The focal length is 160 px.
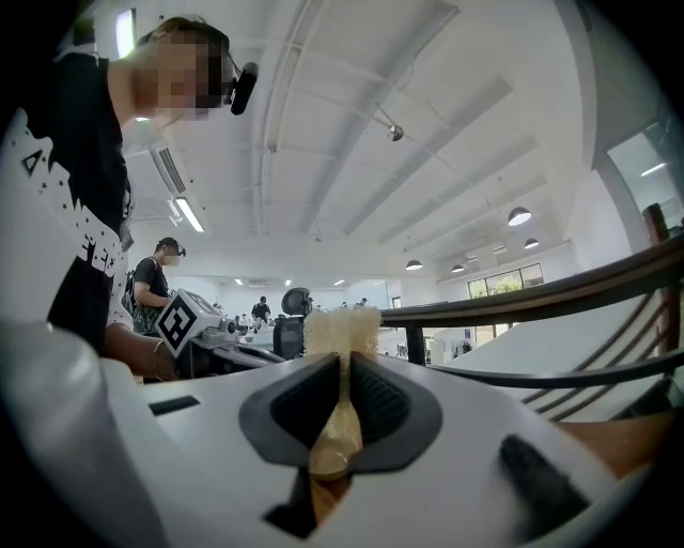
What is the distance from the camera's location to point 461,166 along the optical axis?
8.829 ft

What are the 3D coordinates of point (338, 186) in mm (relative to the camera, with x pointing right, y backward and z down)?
(-167, -3309, -1937)

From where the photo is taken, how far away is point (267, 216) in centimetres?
372.2

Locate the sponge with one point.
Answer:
(340, 328)

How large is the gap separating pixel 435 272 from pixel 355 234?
12.561ft

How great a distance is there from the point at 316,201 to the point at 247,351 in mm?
4053

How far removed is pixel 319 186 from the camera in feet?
10.792

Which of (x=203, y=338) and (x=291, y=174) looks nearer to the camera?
(x=203, y=338)

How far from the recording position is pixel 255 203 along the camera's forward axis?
311.8 cm

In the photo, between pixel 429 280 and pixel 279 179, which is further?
pixel 429 280

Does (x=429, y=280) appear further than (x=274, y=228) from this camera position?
Yes

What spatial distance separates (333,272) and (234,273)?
120.25 inches

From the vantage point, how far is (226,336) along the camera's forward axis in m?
0.199

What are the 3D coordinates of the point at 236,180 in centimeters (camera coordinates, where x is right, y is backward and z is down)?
(-212.1, -252.0, -182.6)

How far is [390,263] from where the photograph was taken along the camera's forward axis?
19.275 ft

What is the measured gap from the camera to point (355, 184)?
339.2cm

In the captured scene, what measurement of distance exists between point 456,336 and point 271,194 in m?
9.704

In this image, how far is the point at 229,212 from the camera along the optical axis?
3309 millimetres
